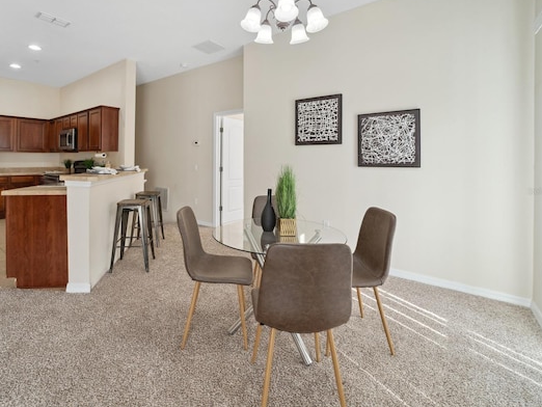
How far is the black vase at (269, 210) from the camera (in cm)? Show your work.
Edge pixels: (268, 188), (268, 232)
Real size ≈ 30.7 cm
Size in the image = 232 − 188 = 44 px
Focal length ≈ 300 px
Distance = focal length × real size / size in the image = 300 × 30.7 / 44 = 209.3 cm
